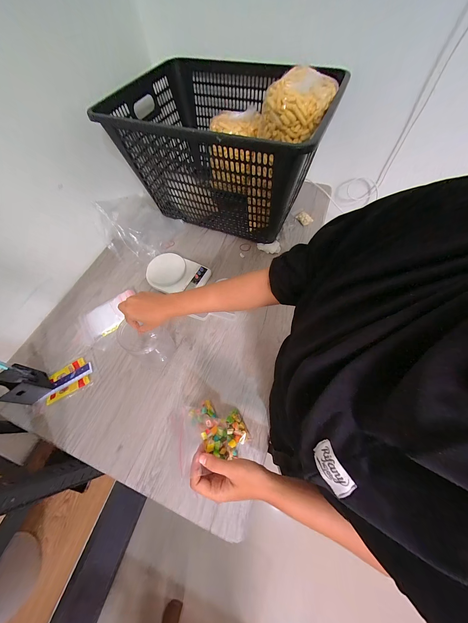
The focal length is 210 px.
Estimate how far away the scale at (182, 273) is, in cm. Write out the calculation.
Edge pixels: (150, 262), (205, 284)
True size ~ 17.6 cm
Apparent size = sqrt((205 - 150)**2 + (284 - 262)**2) = 59 px
Distance from the camera = focal length * true size / apparent size = 210 * 17.6 / 59 = 62.6 cm
